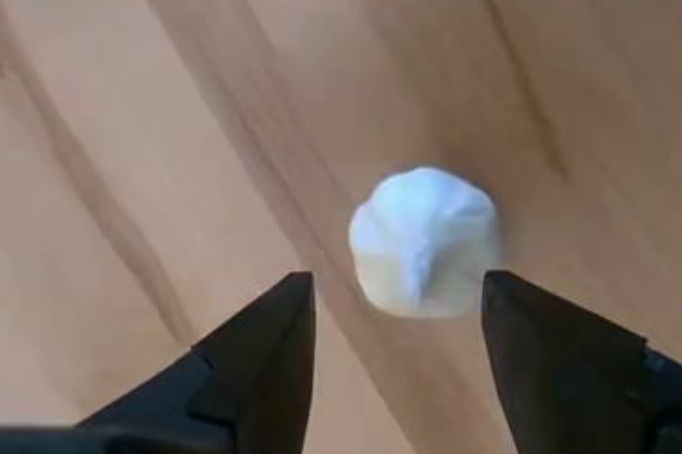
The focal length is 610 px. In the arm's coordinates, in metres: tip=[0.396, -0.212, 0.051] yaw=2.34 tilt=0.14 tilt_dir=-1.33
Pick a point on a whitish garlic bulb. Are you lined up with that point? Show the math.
Whitish garlic bulb: pixel (424, 225)
Going straight down, the gripper lands at: (403, 272)
Gap right in the image ~ 0.005 m
Gap up in the image ~ 0.009 m
Image right, in the arm's axes = (cos(yaw), sin(yaw)) = (cos(2.34), sin(2.34)) = (-0.696, 0.718)
Image up, in the arm's axes = (-sin(yaw), cos(yaw)) = (-0.718, -0.696)
Move = gap right * image right + gap up * image up = 0.005 * (-0.696, 0.718) + 0.009 * (-0.718, -0.696) = (-0.010, -0.003) m
New position = tip + move = (0.396, -0.212) + (-0.010, -0.003) = (0.386, -0.215) m
Length of the move = sqrt((-0.010)**2 + (-0.003)**2) = 0.010 m
Lined up (within 0.02 m)? 0.010 < 0.02, so yes
